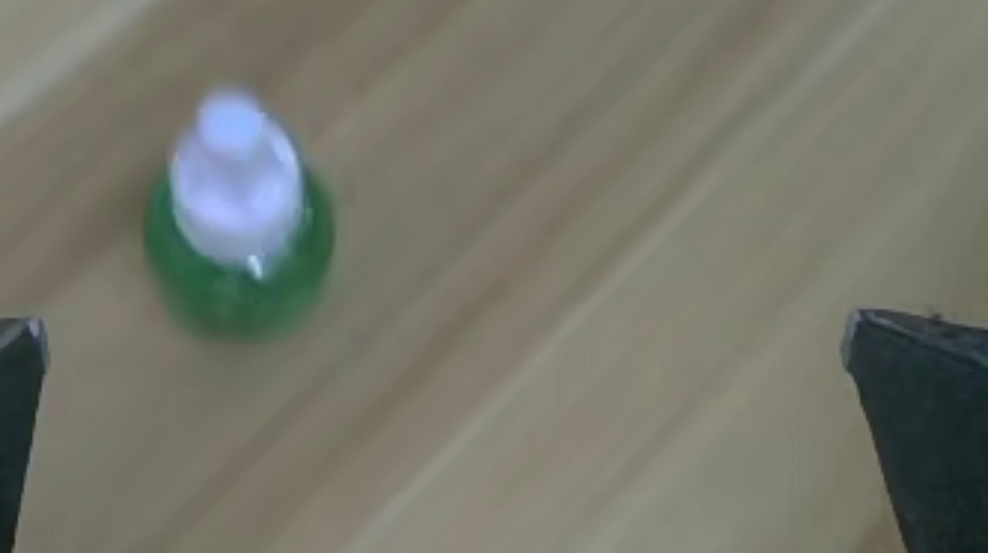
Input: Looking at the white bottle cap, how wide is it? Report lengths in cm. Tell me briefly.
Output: Probably around 3.1cm.
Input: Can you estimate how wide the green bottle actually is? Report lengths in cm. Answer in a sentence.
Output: It measures about 4.9cm.
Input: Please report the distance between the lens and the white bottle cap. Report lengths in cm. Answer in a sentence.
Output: Its depth is about 26.9cm.
